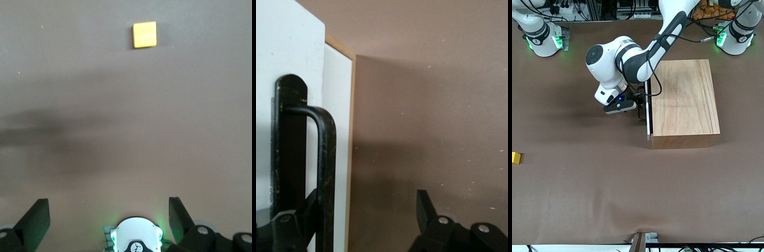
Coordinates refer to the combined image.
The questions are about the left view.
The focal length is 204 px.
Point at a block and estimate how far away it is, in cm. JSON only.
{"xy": [145, 34], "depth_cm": 47.0}
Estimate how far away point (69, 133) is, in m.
0.597
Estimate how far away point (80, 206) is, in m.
0.705
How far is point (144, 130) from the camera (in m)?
0.588
